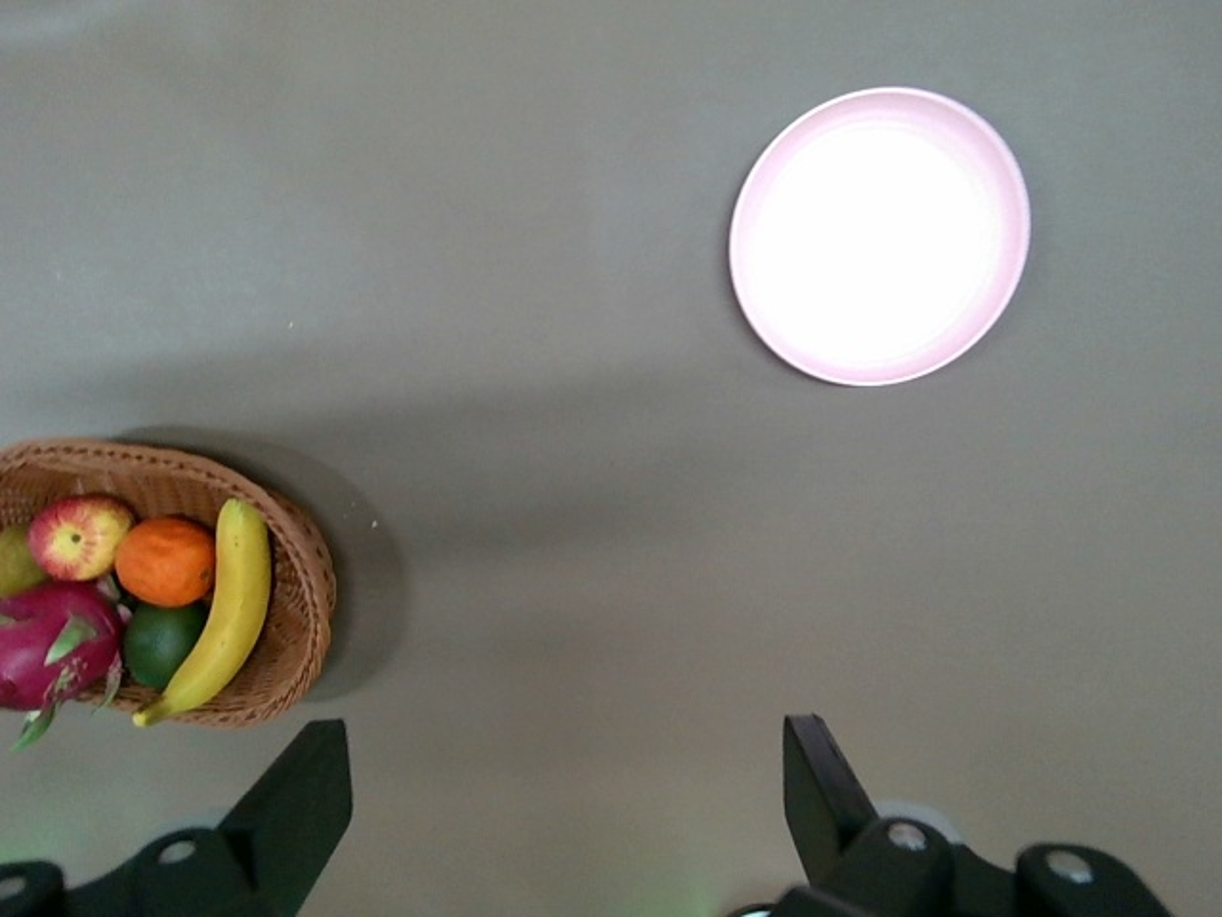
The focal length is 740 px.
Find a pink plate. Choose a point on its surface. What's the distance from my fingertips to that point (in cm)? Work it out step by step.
Where the fingertips would meet: pixel (567, 730), depth: about 16.4 cm
Pink plate: pixel (881, 230), depth: about 51.7 cm
Forward = object depth - fingertip depth = 51.7 - 16.4 = 35.3 cm
Right of the fingertips: about 19.7 cm
Down from the fingertips: about -22.2 cm
Distance = sqrt(forward^2 + right^2 + down^2) = sqrt(35.3^2 + 19.7^2 + (-22.2)^2) = 46.1 cm
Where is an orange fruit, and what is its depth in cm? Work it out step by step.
Location: (167, 553)
Opposite edges: (165, 516), (165, 604)
Span in pixels = 604 - 516 = 88 px
Actual span: about 7.2 cm
Depth = focal length * actual span / span in pixels = 740 * 7.2 / 88 = 60.5 cm
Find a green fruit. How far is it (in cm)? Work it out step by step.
Location: (159, 639)
Opposite edges: (138, 680), (174, 608)
Span in pixels = sqrt((174 - 138)^2 + (680 - 608)^2) = 80 px
Actual span: about 6.8 cm
Depth = focal length * actual span / span in pixels = 740 * 6.8 / 80 = 62.9 cm
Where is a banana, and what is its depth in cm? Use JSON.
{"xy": [222, 648], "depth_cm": 61.2}
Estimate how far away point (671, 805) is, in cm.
66.1
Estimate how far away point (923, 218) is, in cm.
51.1
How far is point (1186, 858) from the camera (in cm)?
60.2
